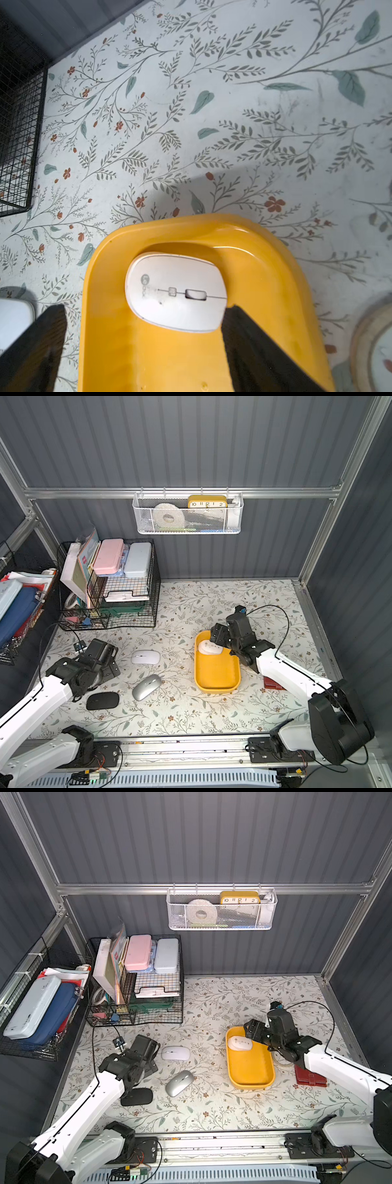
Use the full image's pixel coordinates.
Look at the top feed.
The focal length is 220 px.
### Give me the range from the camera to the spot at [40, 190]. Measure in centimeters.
Approximately 31.1 cm.

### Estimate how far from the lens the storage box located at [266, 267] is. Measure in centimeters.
Around 20.2 cm.

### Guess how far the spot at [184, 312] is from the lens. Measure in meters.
Somewhere near 0.188 m.

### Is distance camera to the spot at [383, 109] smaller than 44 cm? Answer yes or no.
yes

